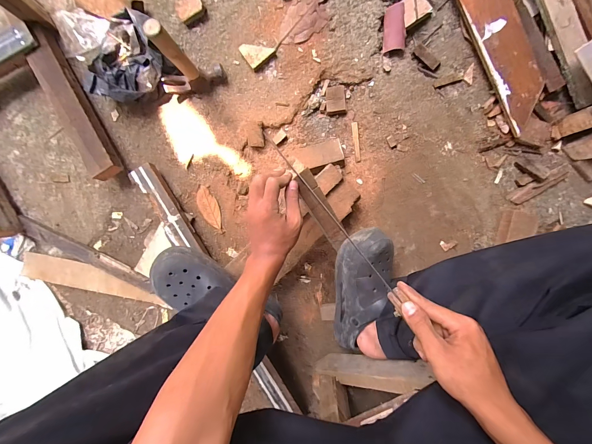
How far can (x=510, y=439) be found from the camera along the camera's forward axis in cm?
25.3

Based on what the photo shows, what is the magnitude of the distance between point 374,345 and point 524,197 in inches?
18.06

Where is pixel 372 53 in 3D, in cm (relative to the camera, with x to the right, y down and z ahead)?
(16.6, -36.7, 60.8)

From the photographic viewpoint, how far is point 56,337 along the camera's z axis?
0.70 m

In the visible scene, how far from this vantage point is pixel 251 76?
628 millimetres

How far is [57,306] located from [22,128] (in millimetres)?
440

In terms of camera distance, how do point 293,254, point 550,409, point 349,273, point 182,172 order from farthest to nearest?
point 182,172 > point 293,254 > point 349,273 > point 550,409

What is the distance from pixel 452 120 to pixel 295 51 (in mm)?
376

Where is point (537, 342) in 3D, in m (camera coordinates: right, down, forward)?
(0.254, 0.127, 0.294)

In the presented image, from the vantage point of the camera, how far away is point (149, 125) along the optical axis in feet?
2.13

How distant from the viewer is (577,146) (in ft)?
1.88

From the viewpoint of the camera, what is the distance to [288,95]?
0.63 m

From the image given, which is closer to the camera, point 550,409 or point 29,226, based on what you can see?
point 550,409

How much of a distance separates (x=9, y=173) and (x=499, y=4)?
1.15 meters

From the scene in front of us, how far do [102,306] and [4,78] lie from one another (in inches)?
22.39

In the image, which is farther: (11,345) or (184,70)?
(11,345)

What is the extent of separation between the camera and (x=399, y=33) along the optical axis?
1.936 ft

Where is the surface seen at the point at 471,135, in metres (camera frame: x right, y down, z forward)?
(0.383, -0.188, 0.610)

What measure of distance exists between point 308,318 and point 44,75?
79.4cm

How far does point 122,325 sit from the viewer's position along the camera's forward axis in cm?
70.0

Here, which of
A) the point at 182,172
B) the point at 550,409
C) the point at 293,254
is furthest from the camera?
the point at 182,172

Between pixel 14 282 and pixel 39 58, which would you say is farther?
pixel 14 282

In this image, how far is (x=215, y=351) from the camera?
0.923ft
